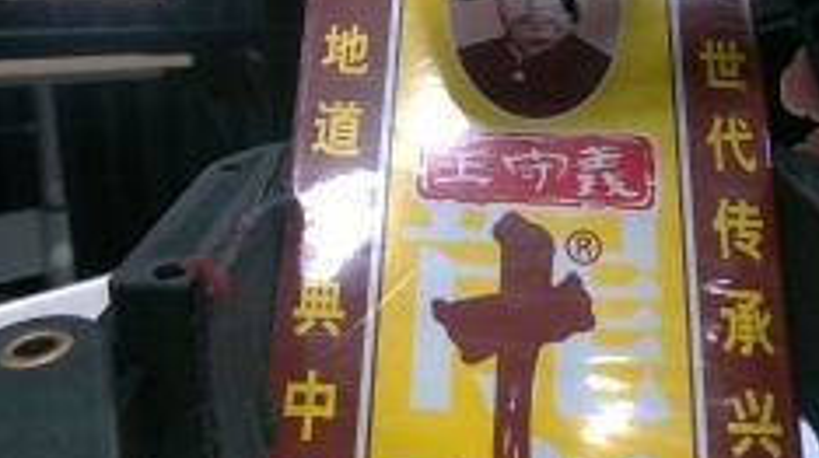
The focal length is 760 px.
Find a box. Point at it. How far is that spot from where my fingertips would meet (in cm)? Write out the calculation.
Where the fingertips would meet: pixel (516, 226), depth ≈ 11.4 cm
Box: pixel (530, 365), depth ≈ 7.8 cm
Ahead = object depth - fingertip depth = 7.8 - 11.4 = -3.6 cm
Right of the fingertips ≈ -0.2 cm
Down from the fingertips ≈ 1.2 cm
Total distance = √(ahead² + right² + down²) = √((-3.6)² + (-0.2)² + 1.2²) = 3.8 cm
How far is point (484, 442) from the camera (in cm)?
7.5
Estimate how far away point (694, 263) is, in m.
0.08
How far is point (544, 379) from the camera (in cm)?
7.8
